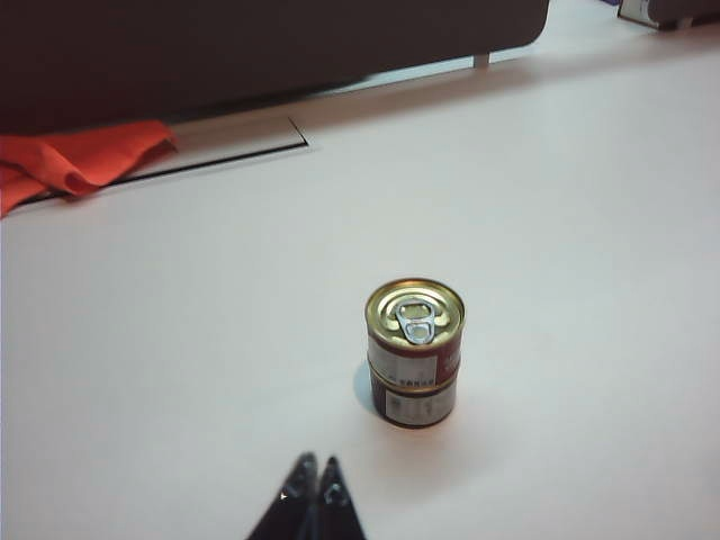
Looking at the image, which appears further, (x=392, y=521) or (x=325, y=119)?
(x=325, y=119)

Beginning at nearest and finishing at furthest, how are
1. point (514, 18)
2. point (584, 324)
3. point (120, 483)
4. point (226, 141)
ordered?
1. point (120, 483)
2. point (584, 324)
3. point (226, 141)
4. point (514, 18)

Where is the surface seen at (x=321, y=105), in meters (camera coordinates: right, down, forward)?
(-0.066, -0.228, 0.701)

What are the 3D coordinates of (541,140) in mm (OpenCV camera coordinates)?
(198, -151, 589)

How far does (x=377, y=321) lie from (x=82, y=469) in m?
0.189

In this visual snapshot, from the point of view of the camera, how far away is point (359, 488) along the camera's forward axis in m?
0.275

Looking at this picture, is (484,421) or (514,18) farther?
(514,18)

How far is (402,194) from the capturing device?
51.3 cm

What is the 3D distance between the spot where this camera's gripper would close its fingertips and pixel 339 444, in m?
0.212

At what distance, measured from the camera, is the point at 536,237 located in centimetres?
44.5

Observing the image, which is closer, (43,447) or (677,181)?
(43,447)

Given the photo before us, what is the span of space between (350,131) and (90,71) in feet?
0.999

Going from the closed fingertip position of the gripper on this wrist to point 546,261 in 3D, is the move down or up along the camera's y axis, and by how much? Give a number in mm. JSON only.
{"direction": "up", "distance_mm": 46}

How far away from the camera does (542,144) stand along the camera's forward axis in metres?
0.581

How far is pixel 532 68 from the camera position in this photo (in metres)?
0.776

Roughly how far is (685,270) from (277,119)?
19.54 inches

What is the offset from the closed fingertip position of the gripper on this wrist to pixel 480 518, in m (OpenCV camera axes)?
(0.066, 0.088, 0.166)

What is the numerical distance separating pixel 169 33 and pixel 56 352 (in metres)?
0.403

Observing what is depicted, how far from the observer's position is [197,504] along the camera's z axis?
27.3 cm

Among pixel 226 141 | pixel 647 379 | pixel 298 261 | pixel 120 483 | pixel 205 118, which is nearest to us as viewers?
pixel 120 483

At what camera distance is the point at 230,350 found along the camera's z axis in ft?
1.174

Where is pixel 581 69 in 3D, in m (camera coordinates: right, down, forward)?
(0.314, -0.300, 0.763)

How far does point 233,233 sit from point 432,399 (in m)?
0.267

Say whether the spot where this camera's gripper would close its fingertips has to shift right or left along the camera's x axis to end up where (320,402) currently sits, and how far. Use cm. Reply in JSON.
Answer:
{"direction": "left", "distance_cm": 2.2}

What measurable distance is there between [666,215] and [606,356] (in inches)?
7.75

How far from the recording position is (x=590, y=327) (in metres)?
0.360

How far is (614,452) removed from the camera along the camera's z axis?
0.285 meters
